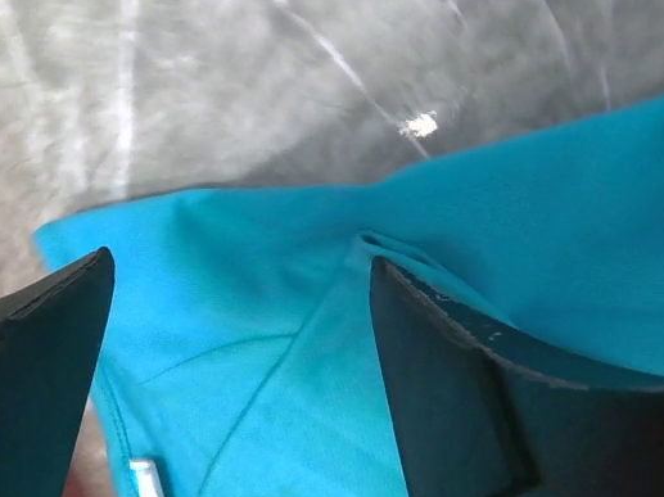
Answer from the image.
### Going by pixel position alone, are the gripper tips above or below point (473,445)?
above

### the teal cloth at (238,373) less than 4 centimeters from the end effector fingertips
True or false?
false

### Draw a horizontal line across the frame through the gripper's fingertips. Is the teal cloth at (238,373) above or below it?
below

